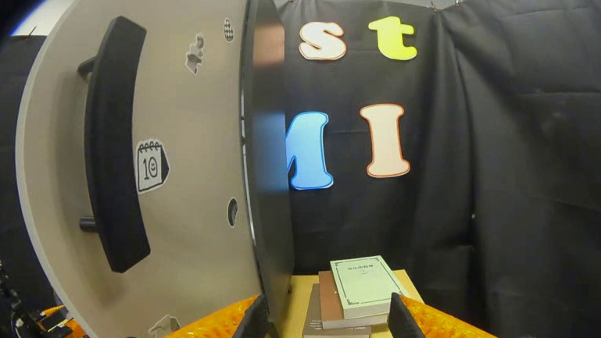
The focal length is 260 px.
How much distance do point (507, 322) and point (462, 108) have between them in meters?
0.917

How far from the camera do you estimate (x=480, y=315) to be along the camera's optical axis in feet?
1.962

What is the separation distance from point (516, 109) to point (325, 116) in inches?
25.60

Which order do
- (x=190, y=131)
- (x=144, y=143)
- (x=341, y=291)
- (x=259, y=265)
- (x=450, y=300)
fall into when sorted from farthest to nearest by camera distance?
(x=450, y=300) > (x=341, y=291) > (x=259, y=265) > (x=190, y=131) > (x=144, y=143)

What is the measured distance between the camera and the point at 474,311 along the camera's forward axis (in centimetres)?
63.9

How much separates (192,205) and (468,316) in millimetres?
1070

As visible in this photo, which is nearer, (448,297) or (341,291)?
(341,291)

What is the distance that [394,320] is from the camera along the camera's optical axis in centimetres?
10.8

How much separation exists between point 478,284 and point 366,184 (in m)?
0.619

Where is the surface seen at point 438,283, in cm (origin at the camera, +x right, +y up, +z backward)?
(54.1, -50.9, -77.6)

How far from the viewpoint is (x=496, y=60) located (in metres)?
0.582

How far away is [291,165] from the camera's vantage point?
0.807 meters

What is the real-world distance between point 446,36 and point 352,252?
1.065 m

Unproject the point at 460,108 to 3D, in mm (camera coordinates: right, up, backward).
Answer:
(565, 267, -741)

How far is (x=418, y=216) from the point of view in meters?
0.805

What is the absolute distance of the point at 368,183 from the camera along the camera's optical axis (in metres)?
0.812

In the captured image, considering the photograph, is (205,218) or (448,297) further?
(448,297)

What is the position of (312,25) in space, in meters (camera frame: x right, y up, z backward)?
(0.027, 0.653, -0.838)

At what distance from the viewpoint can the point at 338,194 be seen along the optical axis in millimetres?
815

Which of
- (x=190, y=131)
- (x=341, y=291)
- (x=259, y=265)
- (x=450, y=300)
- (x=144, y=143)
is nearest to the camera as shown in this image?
(x=144, y=143)

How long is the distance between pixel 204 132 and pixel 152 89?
101 mm

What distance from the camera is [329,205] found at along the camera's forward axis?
0.816 meters

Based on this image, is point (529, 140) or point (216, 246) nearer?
point (216, 246)
